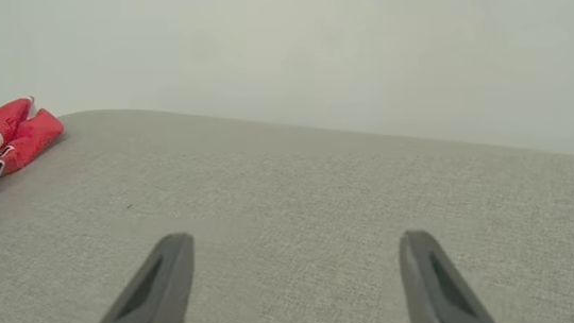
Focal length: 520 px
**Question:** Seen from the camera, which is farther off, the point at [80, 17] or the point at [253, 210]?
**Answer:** The point at [80, 17]

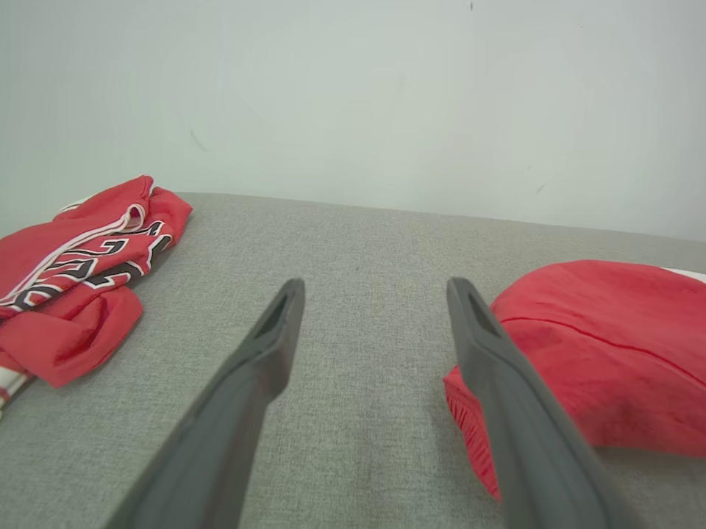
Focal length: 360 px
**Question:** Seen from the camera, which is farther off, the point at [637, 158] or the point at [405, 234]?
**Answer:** The point at [637, 158]

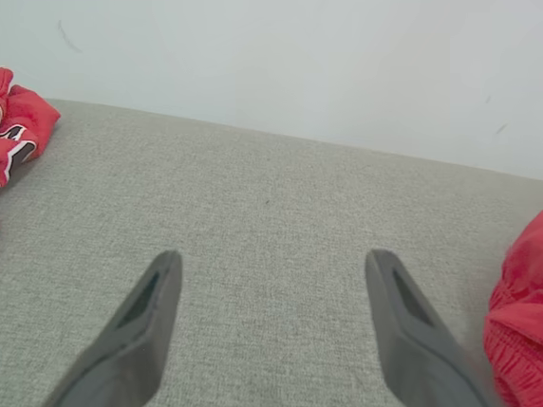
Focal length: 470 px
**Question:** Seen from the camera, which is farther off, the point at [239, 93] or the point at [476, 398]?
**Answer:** The point at [239, 93]

